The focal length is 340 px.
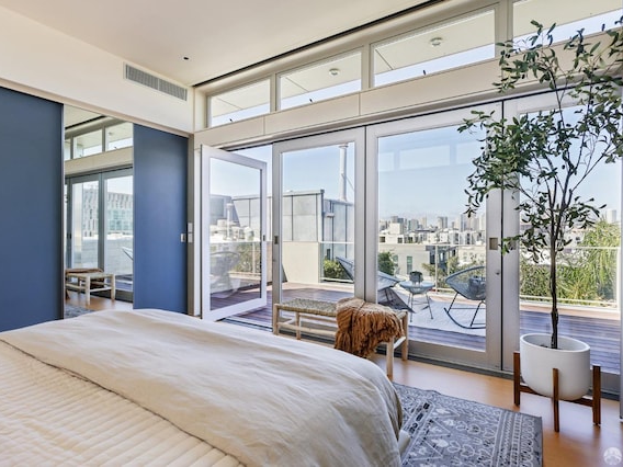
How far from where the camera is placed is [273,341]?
154 centimetres

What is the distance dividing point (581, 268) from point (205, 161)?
12.3 feet

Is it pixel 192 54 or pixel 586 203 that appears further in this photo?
pixel 192 54

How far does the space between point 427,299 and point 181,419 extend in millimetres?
2529

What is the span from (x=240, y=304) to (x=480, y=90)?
11.9ft

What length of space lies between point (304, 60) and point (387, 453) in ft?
11.7

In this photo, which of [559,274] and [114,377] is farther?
[559,274]

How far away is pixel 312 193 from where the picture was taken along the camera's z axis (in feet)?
12.3

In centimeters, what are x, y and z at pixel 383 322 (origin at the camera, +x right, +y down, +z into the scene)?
(57, 70, 264)

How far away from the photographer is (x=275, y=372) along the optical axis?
1.21 m

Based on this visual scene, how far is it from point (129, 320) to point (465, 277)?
2.46 metres

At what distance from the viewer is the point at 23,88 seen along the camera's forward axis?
303 cm

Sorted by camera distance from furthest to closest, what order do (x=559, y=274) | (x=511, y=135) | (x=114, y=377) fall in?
1. (x=559, y=274)
2. (x=511, y=135)
3. (x=114, y=377)

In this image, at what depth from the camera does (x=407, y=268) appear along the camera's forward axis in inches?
122

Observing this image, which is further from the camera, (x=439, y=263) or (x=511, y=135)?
(x=439, y=263)

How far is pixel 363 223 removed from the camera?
3265mm

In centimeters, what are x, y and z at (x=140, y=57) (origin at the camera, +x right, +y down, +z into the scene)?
(-176, -183, 363)

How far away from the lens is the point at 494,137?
209cm

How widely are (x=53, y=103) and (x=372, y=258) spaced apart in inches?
129

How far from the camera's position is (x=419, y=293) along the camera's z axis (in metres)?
3.08

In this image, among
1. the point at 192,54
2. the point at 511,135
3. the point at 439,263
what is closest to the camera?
the point at 511,135

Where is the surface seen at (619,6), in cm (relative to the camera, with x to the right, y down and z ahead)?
(210, -155, 223)

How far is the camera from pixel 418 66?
296 centimetres
